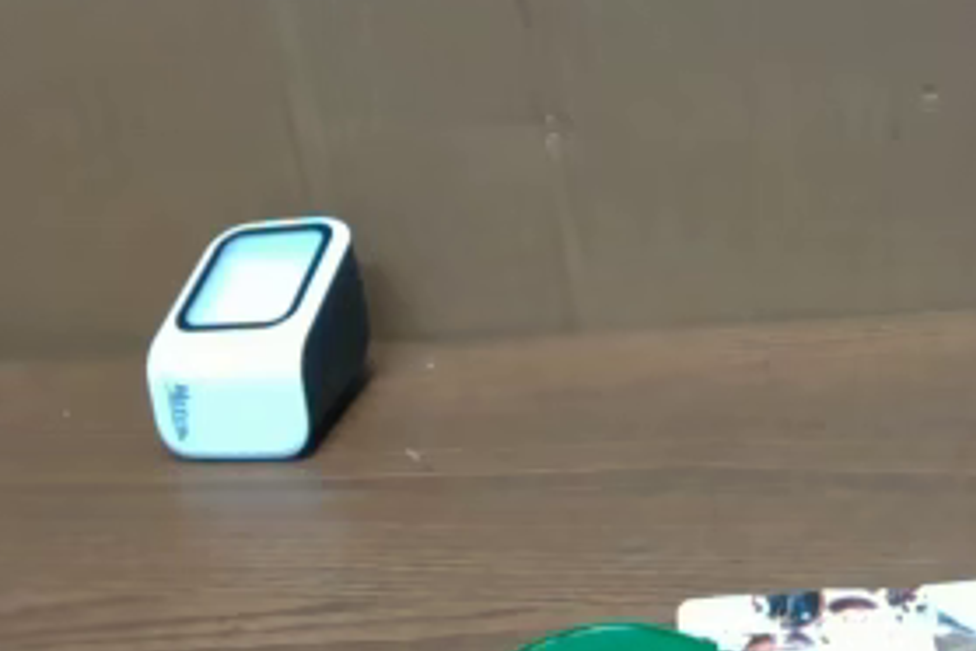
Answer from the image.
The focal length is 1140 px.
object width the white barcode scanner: 0.113 metres
